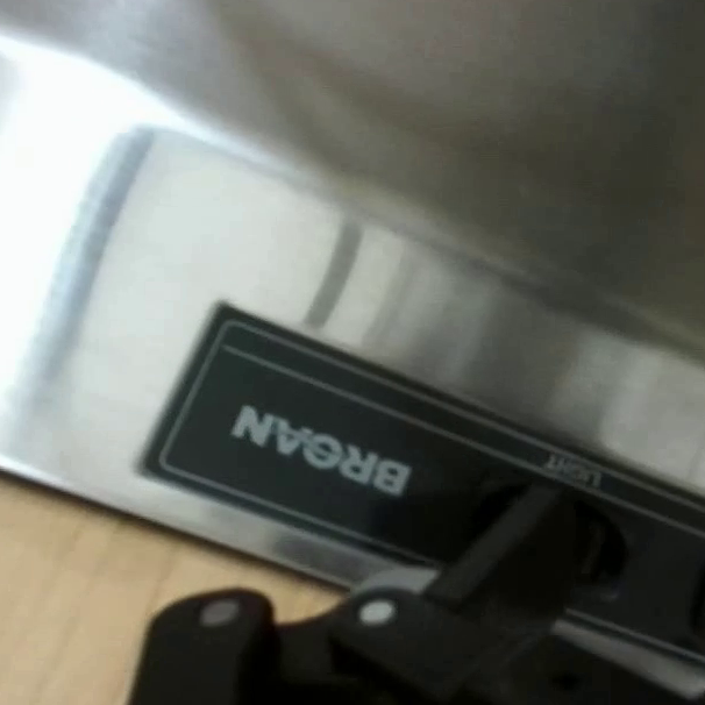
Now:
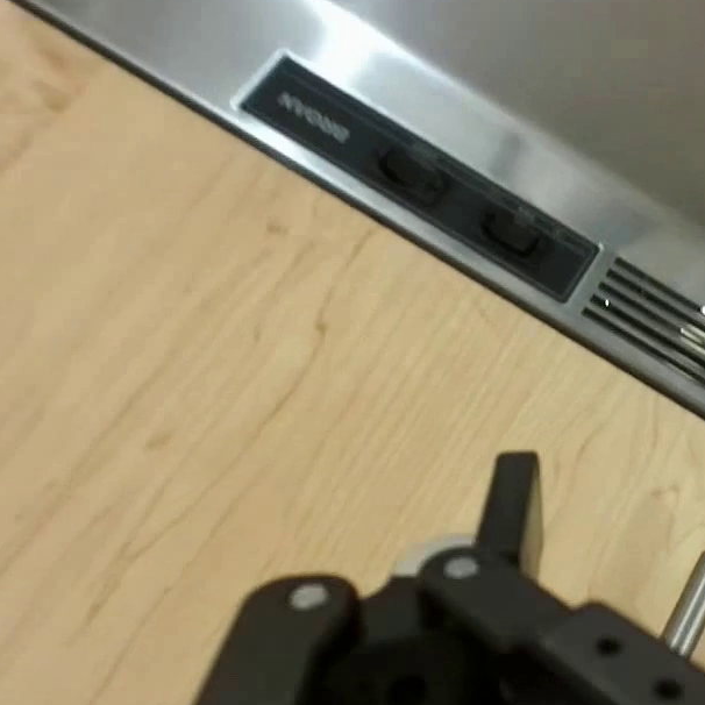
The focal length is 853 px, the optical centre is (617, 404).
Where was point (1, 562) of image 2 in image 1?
out of view
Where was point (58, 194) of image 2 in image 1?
out of view
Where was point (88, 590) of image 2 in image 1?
out of view
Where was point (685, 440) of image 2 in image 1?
out of view
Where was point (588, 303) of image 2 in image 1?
out of view
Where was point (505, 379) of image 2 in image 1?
out of view
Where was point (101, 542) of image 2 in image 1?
out of view
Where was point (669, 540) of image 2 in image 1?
out of view
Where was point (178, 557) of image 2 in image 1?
out of view
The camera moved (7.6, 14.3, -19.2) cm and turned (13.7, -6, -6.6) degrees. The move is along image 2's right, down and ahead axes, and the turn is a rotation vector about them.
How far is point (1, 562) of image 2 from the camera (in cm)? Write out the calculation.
Same point in image 1: out of view, so can't triangulate
Estimated depth ≈ 26.8 cm
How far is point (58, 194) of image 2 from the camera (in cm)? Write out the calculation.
Same point in image 1: out of view, so can't triangulate
Estimated depth ≈ 30.9 cm
